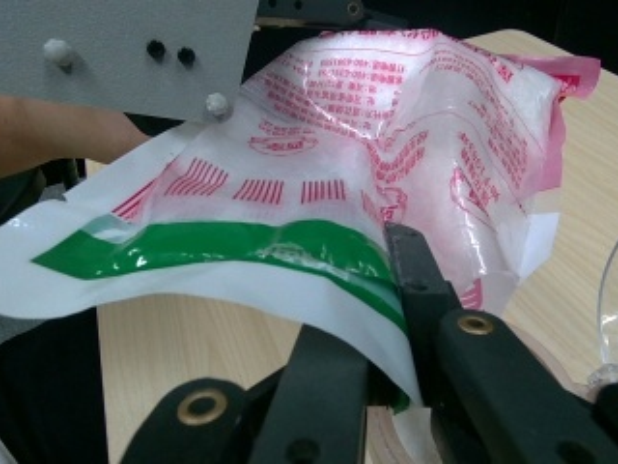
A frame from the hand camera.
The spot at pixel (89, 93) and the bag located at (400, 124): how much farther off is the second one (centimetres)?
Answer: 4.2 centimetres
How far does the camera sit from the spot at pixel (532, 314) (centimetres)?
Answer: 27.1 centimetres
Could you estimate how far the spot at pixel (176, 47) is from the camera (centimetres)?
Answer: 10.4 centimetres
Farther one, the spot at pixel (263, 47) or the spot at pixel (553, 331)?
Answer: The spot at pixel (553, 331)
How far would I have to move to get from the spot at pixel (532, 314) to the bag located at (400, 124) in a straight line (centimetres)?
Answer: 19.7 centimetres
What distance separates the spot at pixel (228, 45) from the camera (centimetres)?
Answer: 10.8 centimetres
